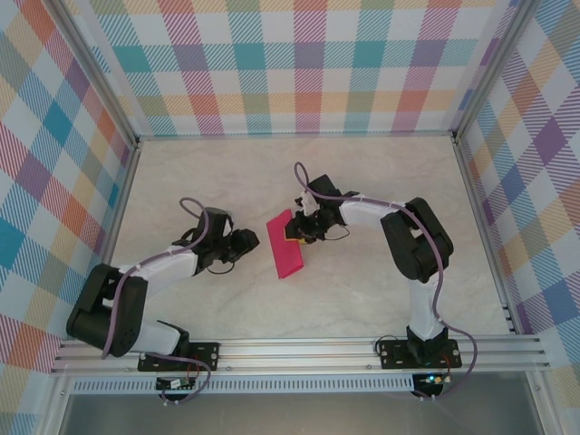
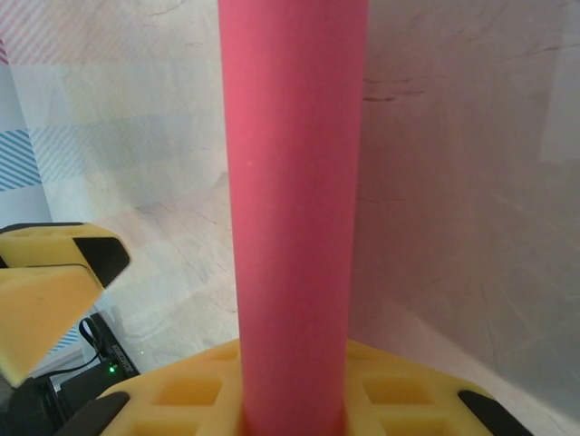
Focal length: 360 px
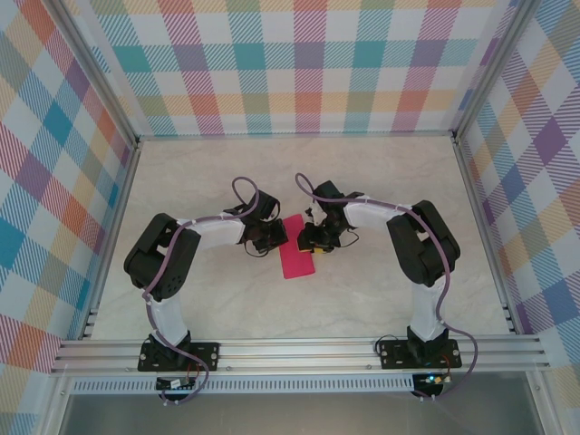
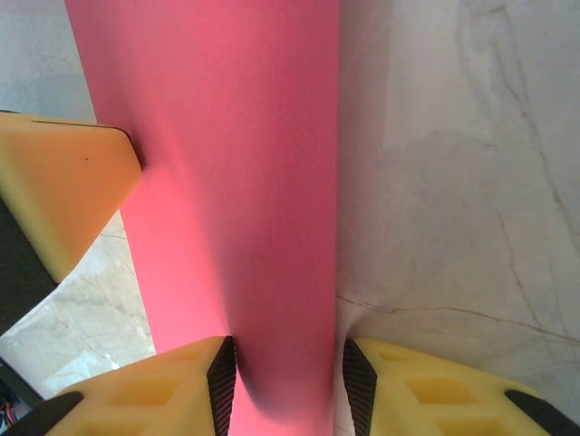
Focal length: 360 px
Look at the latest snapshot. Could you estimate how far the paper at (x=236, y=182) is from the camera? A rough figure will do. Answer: The paper at (x=236, y=182) appears at a camera distance of 84 millimetres.
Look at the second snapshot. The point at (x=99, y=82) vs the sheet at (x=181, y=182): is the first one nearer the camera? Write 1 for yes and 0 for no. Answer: 0
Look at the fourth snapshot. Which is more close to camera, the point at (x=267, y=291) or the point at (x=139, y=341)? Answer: Checking the point at (x=267, y=291) against the point at (x=139, y=341), the one with less depth is the point at (x=267, y=291).
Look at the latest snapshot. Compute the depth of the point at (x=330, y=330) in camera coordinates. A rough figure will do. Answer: The camera sees the point at (x=330, y=330) at a depth of 89 millimetres.
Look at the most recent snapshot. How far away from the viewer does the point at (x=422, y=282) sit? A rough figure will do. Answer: The camera's distance to the point at (x=422, y=282) comes out to 73 millimetres.
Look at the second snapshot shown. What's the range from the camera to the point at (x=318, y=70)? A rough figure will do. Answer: The point at (x=318, y=70) appears at a camera distance of 36 millimetres.
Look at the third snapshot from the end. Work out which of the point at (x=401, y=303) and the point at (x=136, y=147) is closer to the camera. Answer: Out of the point at (x=401, y=303) and the point at (x=136, y=147), closest to the camera is the point at (x=401, y=303).
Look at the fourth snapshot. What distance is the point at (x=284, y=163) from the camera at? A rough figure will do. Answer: In camera coordinates, the point at (x=284, y=163) has a depth of 74 millimetres.
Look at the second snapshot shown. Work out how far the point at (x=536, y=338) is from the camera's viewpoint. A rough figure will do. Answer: The camera's distance to the point at (x=536, y=338) comes out to 77 millimetres.
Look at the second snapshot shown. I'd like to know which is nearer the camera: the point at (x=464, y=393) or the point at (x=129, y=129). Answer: The point at (x=464, y=393) and the point at (x=129, y=129) differ in depth, and the closer of them is the point at (x=464, y=393).
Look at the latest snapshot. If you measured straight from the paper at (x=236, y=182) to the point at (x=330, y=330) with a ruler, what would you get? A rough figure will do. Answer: From the paper at (x=236, y=182) to the point at (x=330, y=330) it is 43 millimetres.
